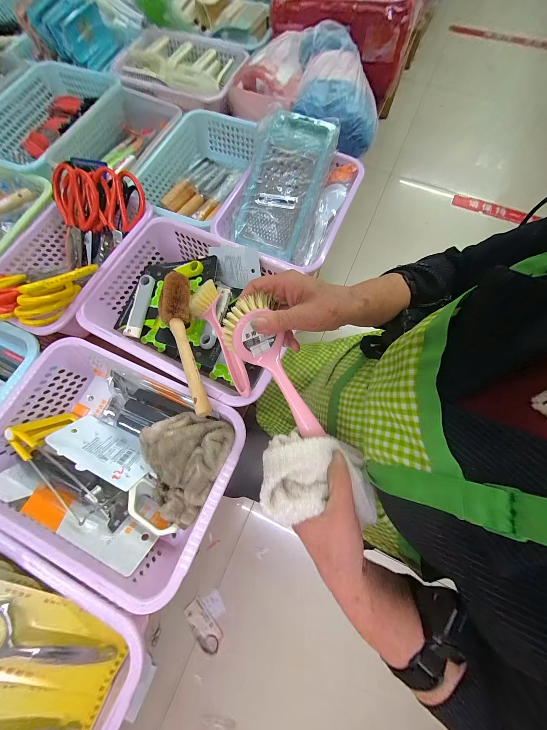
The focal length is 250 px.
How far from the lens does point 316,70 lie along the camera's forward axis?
20.30 inches

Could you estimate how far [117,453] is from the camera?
386 mm

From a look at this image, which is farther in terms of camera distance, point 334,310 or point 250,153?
point 250,153

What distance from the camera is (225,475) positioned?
33.0 centimetres

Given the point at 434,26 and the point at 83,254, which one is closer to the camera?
the point at 83,254

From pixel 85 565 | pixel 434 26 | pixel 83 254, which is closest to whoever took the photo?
pixel 85 565

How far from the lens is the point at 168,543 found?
365mm

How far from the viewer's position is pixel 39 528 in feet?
1.047

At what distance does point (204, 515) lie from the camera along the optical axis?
0.315 m

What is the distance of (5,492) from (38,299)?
274 millimetres

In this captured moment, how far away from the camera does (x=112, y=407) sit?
0.416 meters

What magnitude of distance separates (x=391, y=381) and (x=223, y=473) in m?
0.240

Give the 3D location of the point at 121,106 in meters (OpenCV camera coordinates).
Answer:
(-0.368, -0.625, 0.595)

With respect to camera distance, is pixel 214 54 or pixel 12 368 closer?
pixel 12 368

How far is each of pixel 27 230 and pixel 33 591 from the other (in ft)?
1.943

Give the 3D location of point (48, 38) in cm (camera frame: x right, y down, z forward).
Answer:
(-56.7, -82.5, 62.1)

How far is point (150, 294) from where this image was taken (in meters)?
0.464

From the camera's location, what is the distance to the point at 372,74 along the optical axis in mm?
626

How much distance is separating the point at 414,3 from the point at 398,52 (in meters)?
0.066

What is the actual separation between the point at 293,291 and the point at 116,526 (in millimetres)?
395

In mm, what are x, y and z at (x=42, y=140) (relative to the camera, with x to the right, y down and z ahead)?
(-582, -565, 619)

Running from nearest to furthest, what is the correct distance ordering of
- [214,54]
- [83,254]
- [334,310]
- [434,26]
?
1. [334,310]
2. [83,254]
3. [214,54]
4. [434,26]

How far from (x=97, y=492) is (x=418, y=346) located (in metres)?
0.453
